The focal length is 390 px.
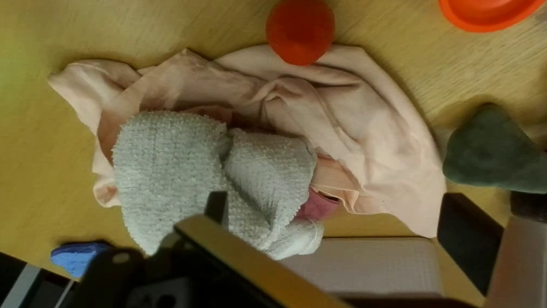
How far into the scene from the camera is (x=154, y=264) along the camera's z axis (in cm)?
10.9

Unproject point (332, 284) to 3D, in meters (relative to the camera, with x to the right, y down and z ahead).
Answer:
(0.064, 0.142, 0.434)

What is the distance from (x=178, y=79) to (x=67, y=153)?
0.218 metres

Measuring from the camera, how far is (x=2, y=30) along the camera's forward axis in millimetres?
327

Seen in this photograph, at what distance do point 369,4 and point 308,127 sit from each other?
0.310ft

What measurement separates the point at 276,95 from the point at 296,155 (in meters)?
0.048

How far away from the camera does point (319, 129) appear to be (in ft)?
0.967

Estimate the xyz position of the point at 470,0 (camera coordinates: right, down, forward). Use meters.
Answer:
(0.100, -0.078, 0.204)

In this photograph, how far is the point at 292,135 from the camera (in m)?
0.310

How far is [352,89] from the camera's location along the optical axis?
0.288 m

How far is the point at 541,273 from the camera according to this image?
0.097m

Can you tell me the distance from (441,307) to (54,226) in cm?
62.5

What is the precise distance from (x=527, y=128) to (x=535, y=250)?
10.24 inches

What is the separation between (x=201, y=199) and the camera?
0.827 feet

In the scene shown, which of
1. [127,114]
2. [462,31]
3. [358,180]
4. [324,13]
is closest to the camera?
[324,13]

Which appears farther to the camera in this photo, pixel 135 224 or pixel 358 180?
pixel 358 180

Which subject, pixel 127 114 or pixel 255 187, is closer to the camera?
pixel 255 187

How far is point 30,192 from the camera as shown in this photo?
0.523 meters

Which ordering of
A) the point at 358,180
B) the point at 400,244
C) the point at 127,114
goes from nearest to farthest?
the point at 127,114 → the point at 358,180 → the point at 400,244

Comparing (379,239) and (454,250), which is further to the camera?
(379,239)

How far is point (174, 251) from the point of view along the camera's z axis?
0.363 feet

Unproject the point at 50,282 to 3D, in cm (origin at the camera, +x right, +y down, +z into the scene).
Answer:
(-169.3, 97.4, 295.3)

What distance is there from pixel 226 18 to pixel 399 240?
31.3 centimetres
